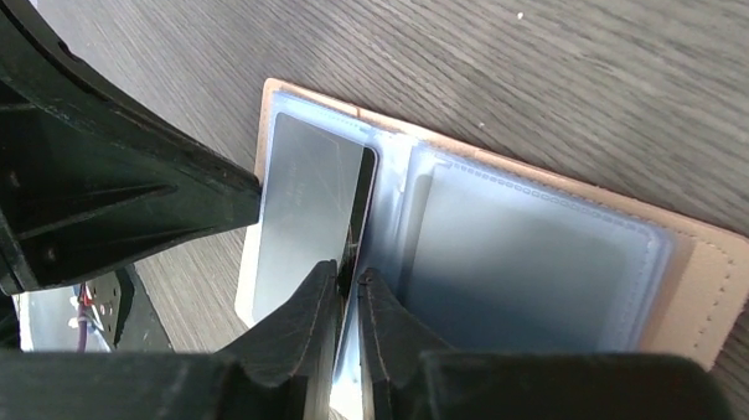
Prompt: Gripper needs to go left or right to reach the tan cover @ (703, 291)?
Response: Right.

